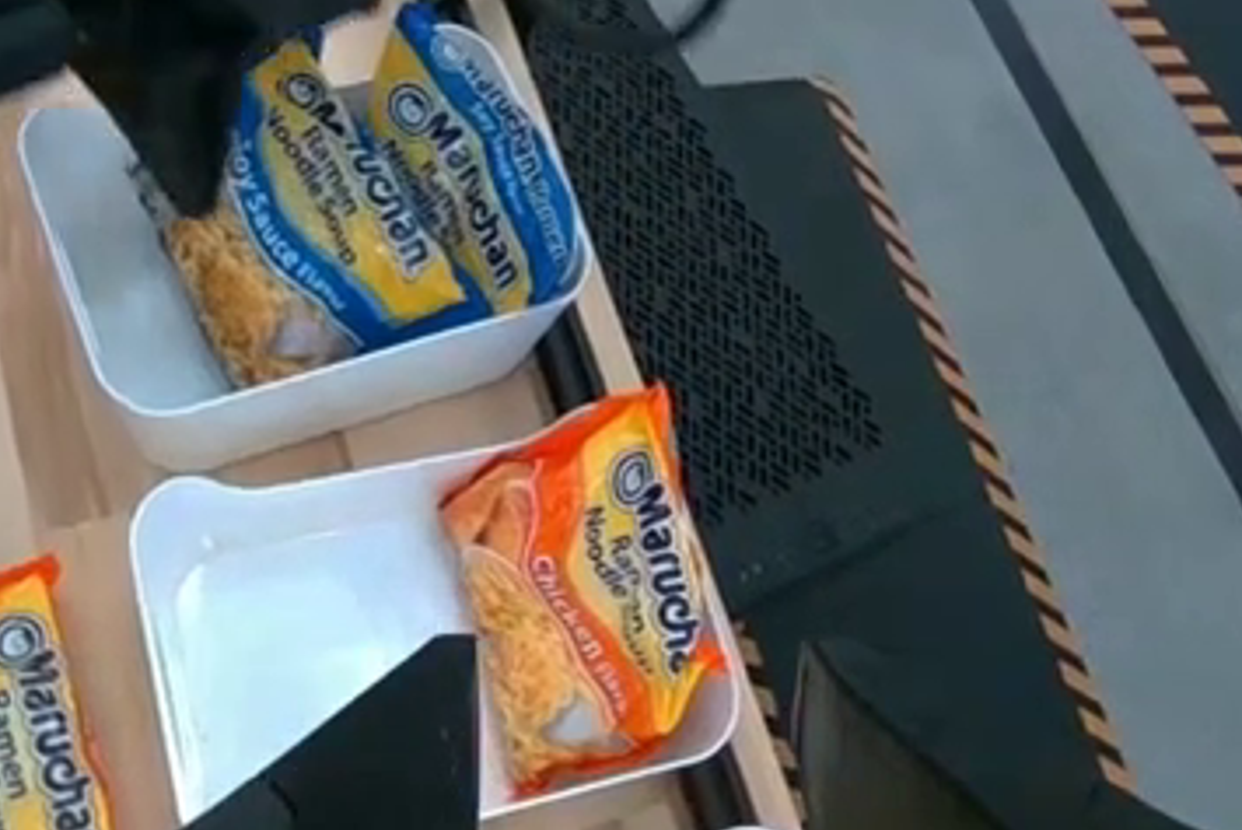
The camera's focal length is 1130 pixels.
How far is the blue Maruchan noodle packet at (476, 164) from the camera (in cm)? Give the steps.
Physical size ≈ 12.5 cm
Endpoints: (395, 28), (555, 296)
Apparent size = √((555 − 395)² + (296 − 28)²) = 312 px
Distance from the camera = focal length × physical size ÷ apparent size = 1130 × 12.5 ÷ 312 = 45.3 cm
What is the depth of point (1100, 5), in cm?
204.7
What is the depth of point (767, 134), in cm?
172.4
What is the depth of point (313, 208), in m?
0.447
